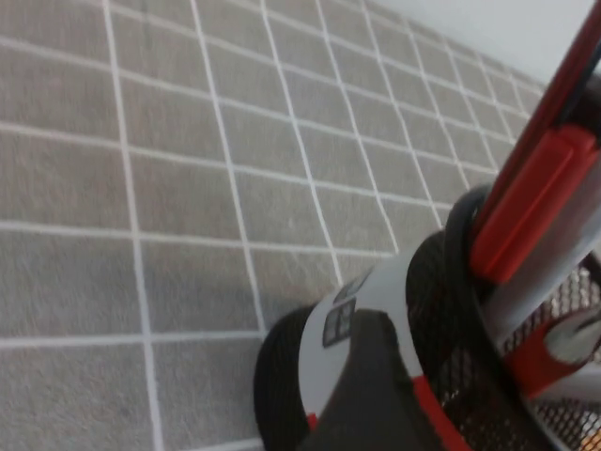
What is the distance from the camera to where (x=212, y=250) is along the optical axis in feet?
0.745

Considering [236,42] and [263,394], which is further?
[236,42]

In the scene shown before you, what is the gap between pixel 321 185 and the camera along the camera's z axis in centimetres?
28.9

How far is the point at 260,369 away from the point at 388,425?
0.145 m

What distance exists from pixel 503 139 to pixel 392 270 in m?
0.323

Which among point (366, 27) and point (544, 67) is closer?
point (366, 27)

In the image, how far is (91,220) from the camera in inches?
7.94

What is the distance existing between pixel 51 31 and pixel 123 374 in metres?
0.144

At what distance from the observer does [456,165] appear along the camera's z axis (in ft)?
1.268

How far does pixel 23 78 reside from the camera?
0.702ft

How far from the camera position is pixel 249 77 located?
0.298 meters

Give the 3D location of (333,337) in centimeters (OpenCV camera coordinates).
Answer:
(1.3, 3.4, 18.5)

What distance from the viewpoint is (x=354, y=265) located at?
0.898 ft

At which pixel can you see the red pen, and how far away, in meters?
(544, 179), 0.126 meters

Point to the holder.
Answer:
(424, 305)

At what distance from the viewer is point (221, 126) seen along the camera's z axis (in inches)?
10.50

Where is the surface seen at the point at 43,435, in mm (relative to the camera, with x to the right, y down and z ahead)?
(-70, 56, 159)

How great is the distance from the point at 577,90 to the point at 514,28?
430 millimetres

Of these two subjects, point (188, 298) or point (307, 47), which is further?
point (307, 47)
